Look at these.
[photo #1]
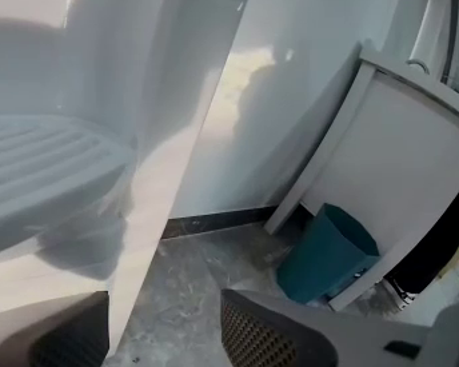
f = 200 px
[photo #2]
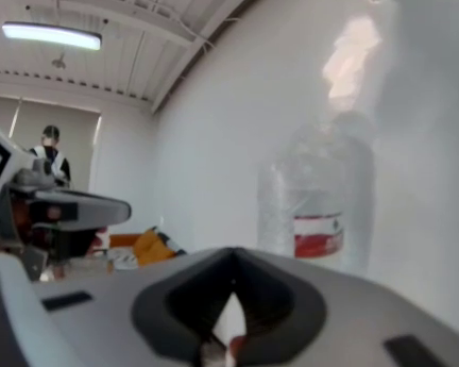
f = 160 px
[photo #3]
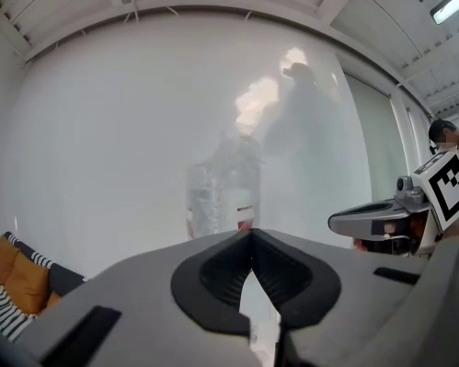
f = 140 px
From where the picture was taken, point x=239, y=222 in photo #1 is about 83 centimeters away.
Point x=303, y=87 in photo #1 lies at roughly 57 centimeters from the camera.
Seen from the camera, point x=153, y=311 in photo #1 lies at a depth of 40 centimeters.
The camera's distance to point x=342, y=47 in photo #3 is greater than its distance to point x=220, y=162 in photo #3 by 42 centimeters.
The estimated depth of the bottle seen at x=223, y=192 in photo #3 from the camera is 42 centimeters.
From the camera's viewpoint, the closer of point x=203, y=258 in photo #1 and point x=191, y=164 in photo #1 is point x=191, y=164 in photo #1.
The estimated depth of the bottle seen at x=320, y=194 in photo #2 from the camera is 34 centimeters.
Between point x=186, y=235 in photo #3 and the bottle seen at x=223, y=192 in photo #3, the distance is 36 centimeters.
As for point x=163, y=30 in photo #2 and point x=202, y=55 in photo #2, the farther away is point x=202, y=55 in photo #2.
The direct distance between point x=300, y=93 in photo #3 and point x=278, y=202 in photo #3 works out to 77 centimeters.
